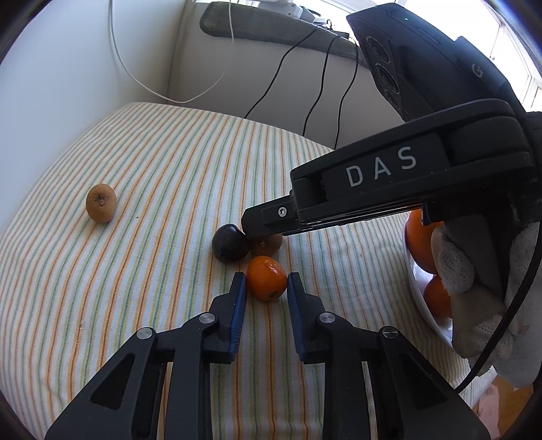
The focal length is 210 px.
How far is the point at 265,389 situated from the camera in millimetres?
85

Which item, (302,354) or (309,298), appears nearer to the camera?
(302,354)

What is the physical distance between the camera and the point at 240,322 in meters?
0.088

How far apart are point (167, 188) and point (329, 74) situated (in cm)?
36.5

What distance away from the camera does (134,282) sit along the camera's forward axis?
10.0cm

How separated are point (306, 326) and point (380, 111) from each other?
473 mm

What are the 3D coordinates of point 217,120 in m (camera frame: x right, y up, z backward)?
(-0.065, 0.135, -0.241)

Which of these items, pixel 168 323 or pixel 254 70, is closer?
pixel 168 323

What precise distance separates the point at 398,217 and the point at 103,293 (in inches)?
12.24

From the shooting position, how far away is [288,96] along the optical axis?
1.155 feet

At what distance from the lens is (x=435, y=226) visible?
12.3 centimetres

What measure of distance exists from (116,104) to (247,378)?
34.6 cm

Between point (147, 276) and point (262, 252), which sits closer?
point (147, 276)

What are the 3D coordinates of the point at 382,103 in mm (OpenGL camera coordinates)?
(252, 264, -345)

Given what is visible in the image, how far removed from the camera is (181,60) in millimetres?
298

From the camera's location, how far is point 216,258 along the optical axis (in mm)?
122

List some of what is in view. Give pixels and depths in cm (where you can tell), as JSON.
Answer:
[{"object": "dark fruit", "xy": [230, 242], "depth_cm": 12.2}, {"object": "plate", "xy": [437, 325]}, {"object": "mandarin", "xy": [266, 282], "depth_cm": 11.1}, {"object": "G-like logo", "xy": [478, 70]}]

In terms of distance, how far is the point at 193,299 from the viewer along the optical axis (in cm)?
10.7
